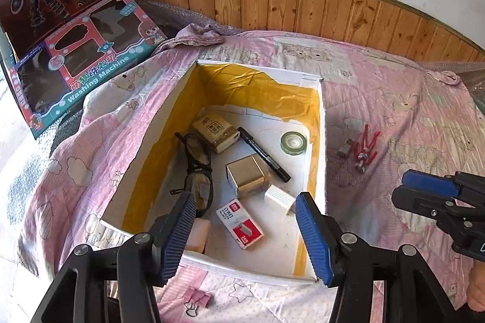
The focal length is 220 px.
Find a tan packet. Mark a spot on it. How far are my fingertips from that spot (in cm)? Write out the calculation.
Where the fingertips would meet: at (244, 196), depth ≈ 13.1 cm
Tan packet: at (215, 129), depth ≈ 38.4 cm
Ahead = object depth − fingertip depth = 38.4 − 13.1 = 25.3 cm
Right of the fingertips ≈ -5.2 cm
Down from the fingertips ≈ -5.2 cm
Straight-line distance = √(ahead² + right² + down²) = √(25.3² + (-5.2)² + (-5.2)²) = 26.3 cm
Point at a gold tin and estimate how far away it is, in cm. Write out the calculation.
Position in the image: (247, 176)
Edge pixels: (230, 183), (266, 169)
Span in pixels = √((266 − 230)² + (183 − 169)²) = 39 px
True span ≈ 5.5 cm
Distance = focal length × true span ÷ span in pixels = 220 × 5.5 ÷ 39 = 31.0 cm
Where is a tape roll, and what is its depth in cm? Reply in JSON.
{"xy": [293, 142], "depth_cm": 39.6}
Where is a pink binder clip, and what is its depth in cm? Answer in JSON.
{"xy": [196, 303], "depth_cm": 22.3}
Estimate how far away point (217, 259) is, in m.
0.270
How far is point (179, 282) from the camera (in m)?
0.244
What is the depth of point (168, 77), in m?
0.536
